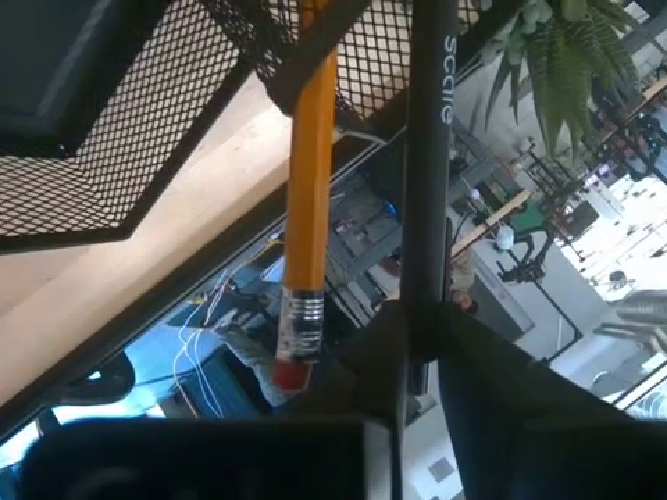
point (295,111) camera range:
8.4 cm.
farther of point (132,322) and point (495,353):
Point (132,322).
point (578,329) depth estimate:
301.9 cm.
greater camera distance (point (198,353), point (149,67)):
Point (198,353).
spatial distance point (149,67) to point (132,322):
25.9 cm.
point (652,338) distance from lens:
287.2 cm.
